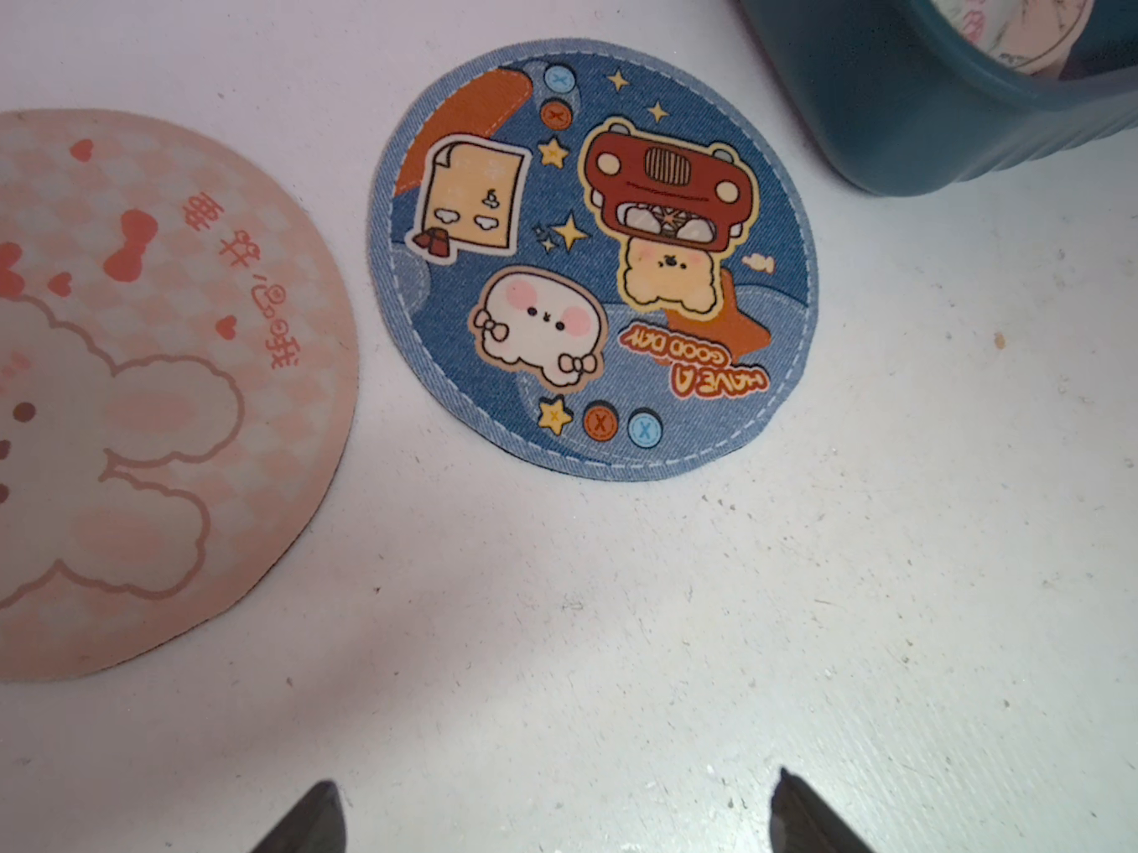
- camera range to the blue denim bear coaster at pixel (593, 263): 22 centimetres
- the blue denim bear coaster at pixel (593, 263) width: 18 centimetres
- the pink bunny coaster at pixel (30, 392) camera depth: 18 centimetres
